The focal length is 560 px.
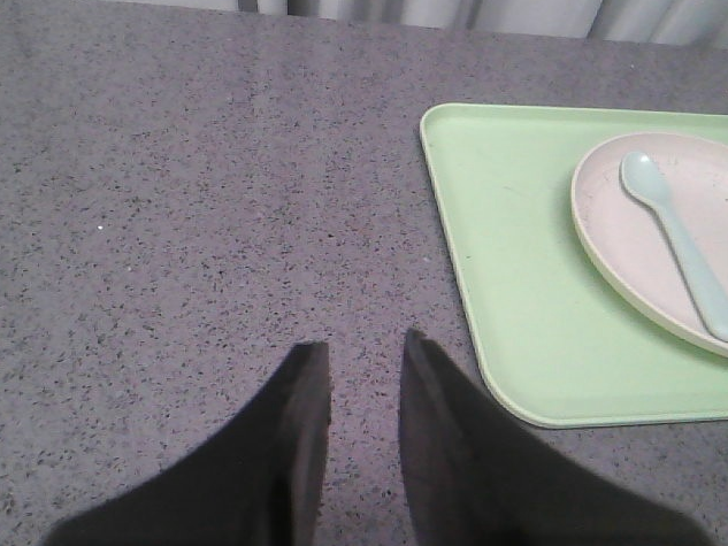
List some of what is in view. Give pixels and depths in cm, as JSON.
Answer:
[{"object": "plate", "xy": [641, 260], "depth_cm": 37.6}, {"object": "tray", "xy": [513, 273], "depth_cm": 36.1}, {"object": "spoon", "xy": [681, 232], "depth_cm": 38.9}]

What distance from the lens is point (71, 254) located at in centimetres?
32.9

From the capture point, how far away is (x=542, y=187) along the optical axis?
415mm

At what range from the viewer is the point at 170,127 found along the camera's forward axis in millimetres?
407

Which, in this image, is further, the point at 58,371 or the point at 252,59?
the point at 252,59

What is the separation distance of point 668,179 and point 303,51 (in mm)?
317

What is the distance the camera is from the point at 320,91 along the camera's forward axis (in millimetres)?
458

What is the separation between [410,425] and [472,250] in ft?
0.880

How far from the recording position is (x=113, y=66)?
17.39 inches

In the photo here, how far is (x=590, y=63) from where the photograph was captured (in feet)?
1.775

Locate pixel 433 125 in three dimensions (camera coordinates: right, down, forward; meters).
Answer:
(0.055, -0.117, 0.442)

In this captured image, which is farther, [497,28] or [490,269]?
[497,28]

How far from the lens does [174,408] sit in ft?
0.921

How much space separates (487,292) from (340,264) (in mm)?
92

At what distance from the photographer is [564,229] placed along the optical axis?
0.391 meters

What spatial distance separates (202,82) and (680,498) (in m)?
0.418

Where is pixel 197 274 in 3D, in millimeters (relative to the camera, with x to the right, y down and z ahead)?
(-98, 1, 331)

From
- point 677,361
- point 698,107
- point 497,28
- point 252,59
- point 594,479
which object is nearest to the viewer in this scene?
point 594,479
